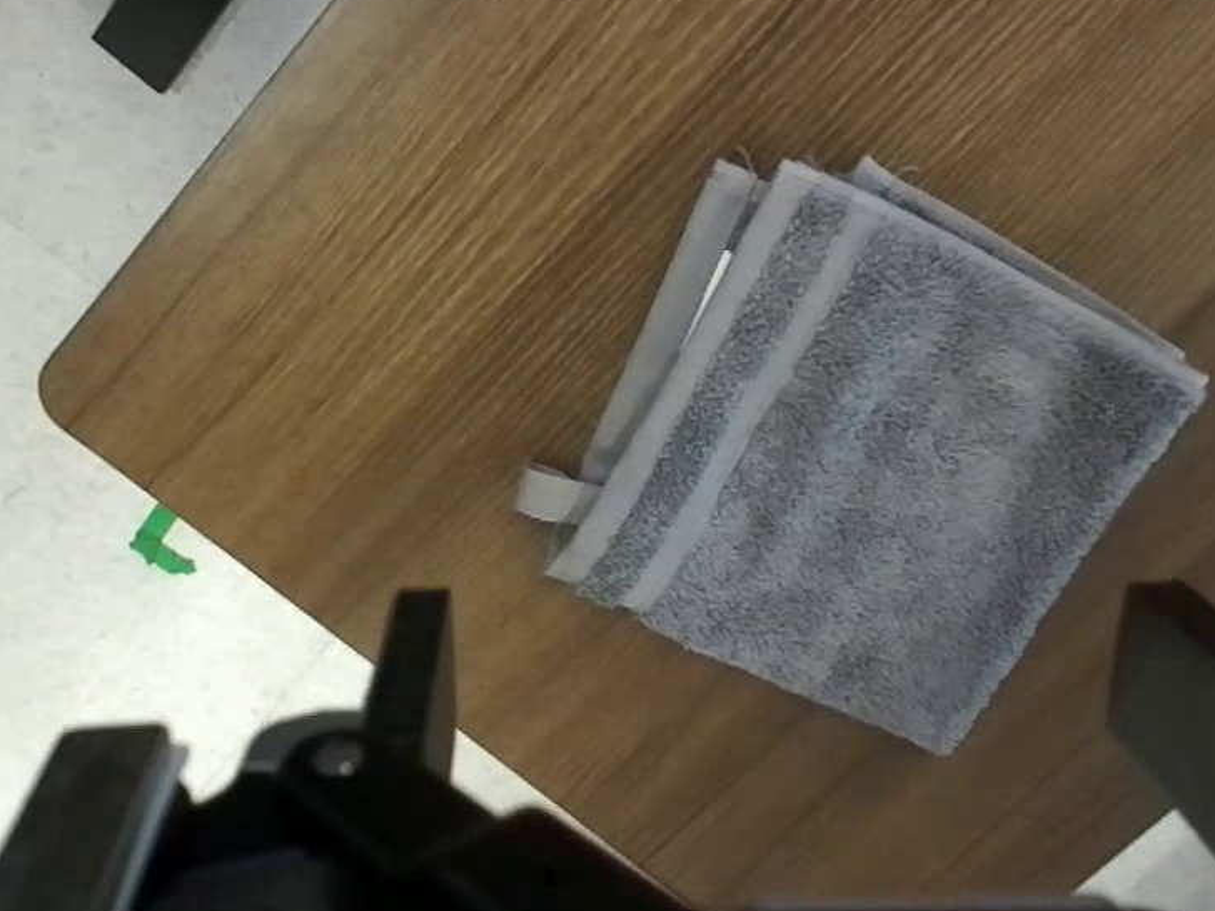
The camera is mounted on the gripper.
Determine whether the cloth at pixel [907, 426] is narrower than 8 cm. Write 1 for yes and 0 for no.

0

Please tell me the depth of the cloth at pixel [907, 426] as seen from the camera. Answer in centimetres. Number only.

44.0

